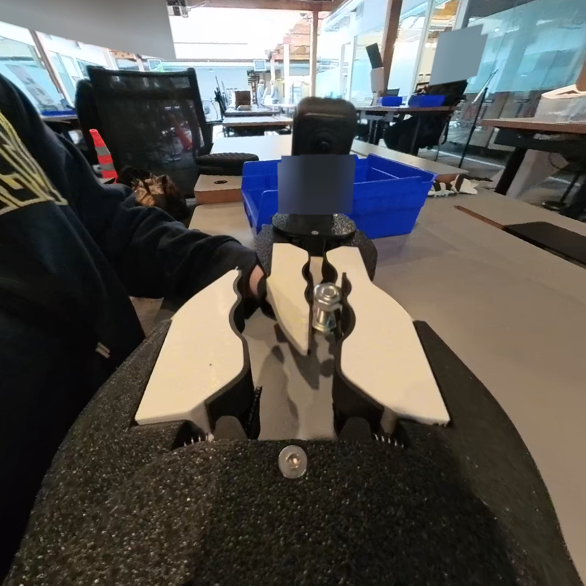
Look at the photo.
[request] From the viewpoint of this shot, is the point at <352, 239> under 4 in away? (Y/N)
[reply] N.
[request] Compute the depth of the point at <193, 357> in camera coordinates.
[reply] Its depth is about 7.6 cm.
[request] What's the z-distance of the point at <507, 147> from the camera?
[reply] About 393.9 cm.
